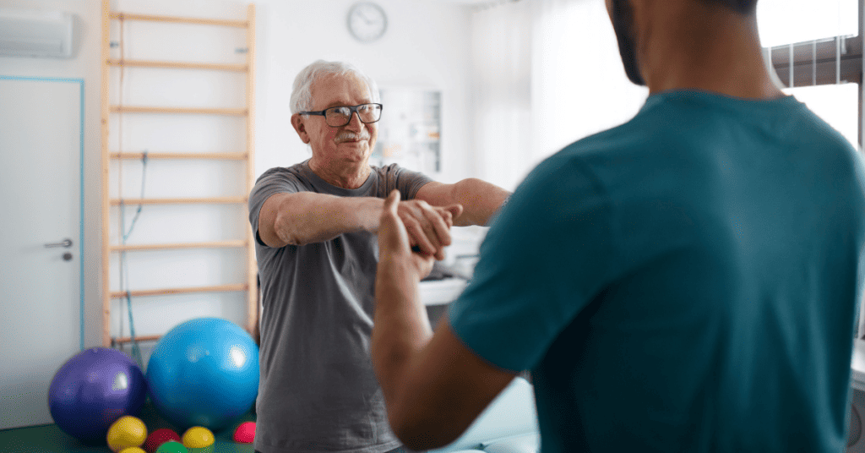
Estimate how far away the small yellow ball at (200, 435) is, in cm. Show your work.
Opposite edges: (181, 438), (214, 438)
Physical span ≈ 18.6 cm
Span in the image = 214 - 181 = 33 px
Focal length ≈ 620 px
Depth = focal length × physical span / span in the image = 620 × 18.6 / 33 = 349.5 cm
